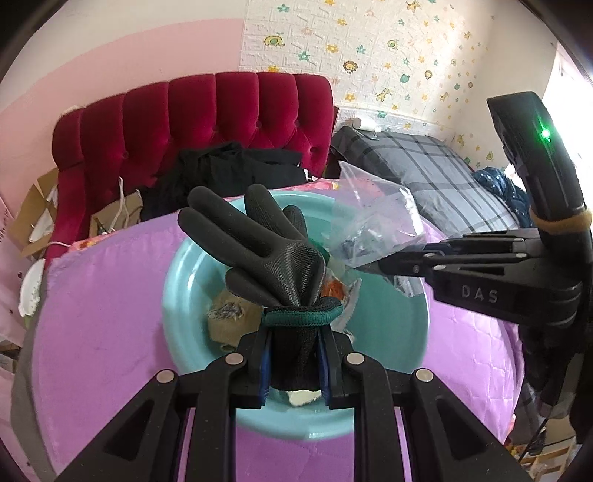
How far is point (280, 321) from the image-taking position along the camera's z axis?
0.09 meters

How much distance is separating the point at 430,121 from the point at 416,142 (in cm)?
40.5

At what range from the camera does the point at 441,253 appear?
0.438 ft

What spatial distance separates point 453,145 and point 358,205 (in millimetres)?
2412

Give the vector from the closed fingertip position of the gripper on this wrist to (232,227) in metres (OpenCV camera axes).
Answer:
(-0.035, -0.052, 0.000)

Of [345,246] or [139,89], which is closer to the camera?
[345,246]

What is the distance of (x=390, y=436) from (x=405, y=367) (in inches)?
6.73

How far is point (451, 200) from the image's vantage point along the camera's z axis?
970 mm

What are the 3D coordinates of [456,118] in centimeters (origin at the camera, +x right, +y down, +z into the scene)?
(152.1, -128.3, 141.0)

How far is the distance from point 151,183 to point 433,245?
35.92 inches

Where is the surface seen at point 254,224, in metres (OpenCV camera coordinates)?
(-0.023, -0.019, 0.132)

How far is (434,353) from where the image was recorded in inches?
10.75

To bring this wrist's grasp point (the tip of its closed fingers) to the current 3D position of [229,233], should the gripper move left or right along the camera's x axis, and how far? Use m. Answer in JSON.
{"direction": "left", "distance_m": 0.038}

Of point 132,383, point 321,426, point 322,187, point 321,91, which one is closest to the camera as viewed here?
point 321,426

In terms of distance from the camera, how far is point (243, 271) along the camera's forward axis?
119 mm

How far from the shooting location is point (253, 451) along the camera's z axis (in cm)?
18.2

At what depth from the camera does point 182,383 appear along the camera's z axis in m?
0.07

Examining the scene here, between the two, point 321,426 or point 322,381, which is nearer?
point 322,381

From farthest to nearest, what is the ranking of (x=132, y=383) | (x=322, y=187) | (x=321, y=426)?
(x=322, y=187)
(x=132, y=383)
(x=321, y=426)

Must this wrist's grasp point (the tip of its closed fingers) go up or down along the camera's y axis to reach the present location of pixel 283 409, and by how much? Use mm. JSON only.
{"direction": "down", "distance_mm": 105}

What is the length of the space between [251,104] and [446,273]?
0.92 metres

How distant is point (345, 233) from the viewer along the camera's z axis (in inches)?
5.72

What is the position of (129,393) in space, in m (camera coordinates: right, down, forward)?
(-0.194, 0.163, 0.182)

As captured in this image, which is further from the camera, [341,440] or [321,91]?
[321,91]

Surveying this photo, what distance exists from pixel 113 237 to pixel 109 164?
1.904 ft

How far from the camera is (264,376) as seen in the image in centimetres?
7.4

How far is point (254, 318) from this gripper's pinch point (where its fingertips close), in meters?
0.10
